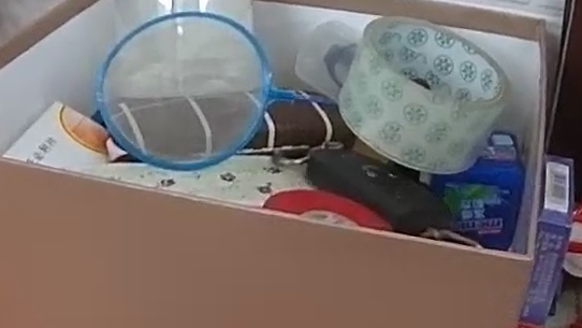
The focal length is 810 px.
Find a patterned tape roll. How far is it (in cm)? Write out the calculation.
Location: (425, 96)
Edges: (351, 65), (493, 126)
Span in pixels = sqrt((493 - 351)**2 + (126 - 65)**2) = 155 px
Real span ~ 8.4 cm
Depth = focal length * real span / span in pixels = 810 * 8.4 / 155 = 43.9 cm
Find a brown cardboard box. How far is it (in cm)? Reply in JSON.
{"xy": [288, 318], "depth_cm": 32.7}
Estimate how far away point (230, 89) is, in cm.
48.4
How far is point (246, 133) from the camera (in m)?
0.47
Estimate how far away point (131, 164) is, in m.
0.46
